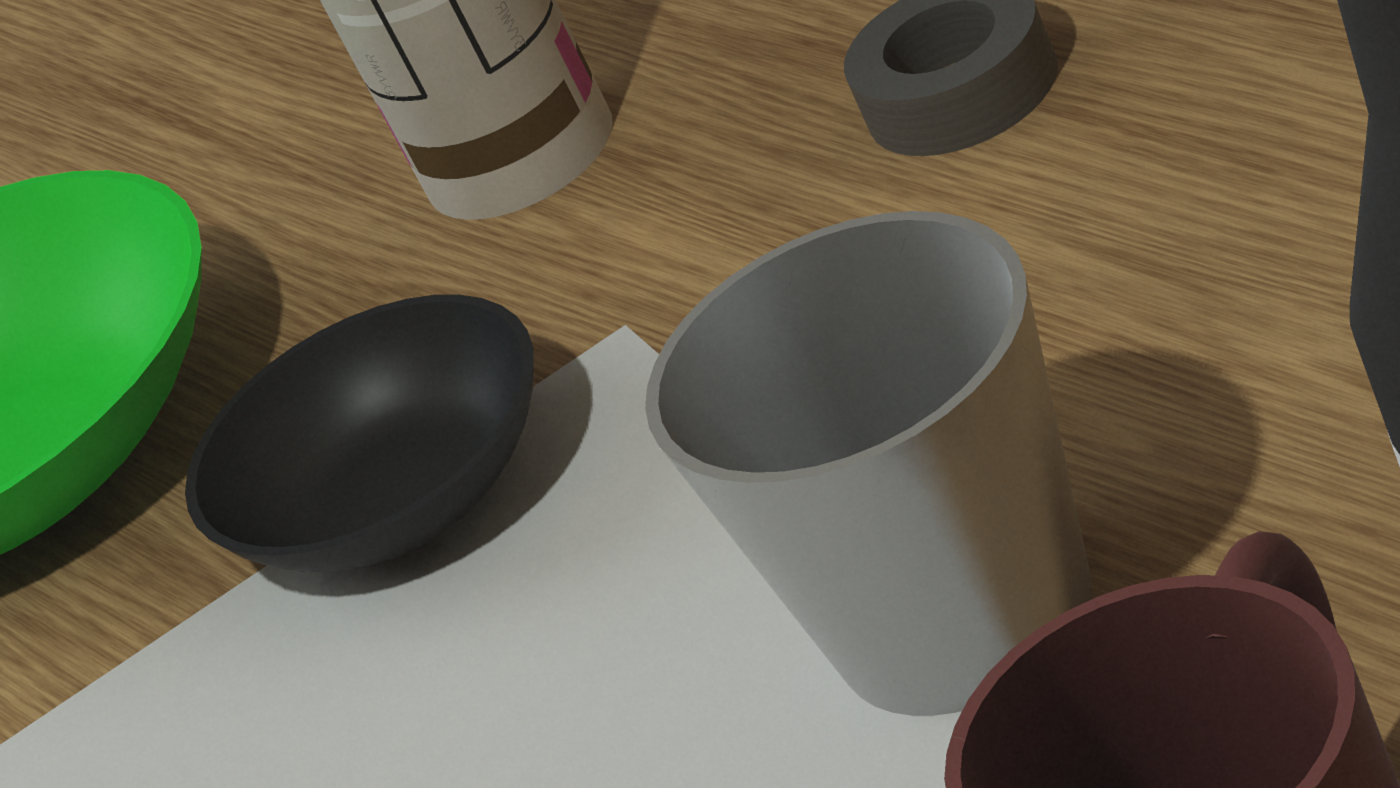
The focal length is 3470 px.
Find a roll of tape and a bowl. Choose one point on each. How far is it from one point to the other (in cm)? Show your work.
Roll of tape: pixel (960, 92), depth ≈ 91.1 cm
Bowl: pixel (365, 435), depth ≈ 91.8 cm
Difference across the image ≈ 18.1 cm
Depth difference = 91.8 - 91.1 = 0.7 cm
Total distance = √(difference across the image² + depth difference²) = √(18.1² + 0.7²) = 18.1 cm
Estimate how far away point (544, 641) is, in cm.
83.0
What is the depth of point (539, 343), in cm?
92.9
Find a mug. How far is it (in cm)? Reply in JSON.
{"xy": [1180, 689], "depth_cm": 64.4}
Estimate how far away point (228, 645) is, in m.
0.878
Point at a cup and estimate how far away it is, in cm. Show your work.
Location: (906, 512)
Edge pixels: (754, 565), (1039, 340)
Size in pixels = √((1039 - 754)² + (565 - 340)²) = 363 px
Actual size ≈ 7.7 cm
Distance = focal length × actual size / size in pixels = 3470 × 7.7 / 363 = 73.6 cm
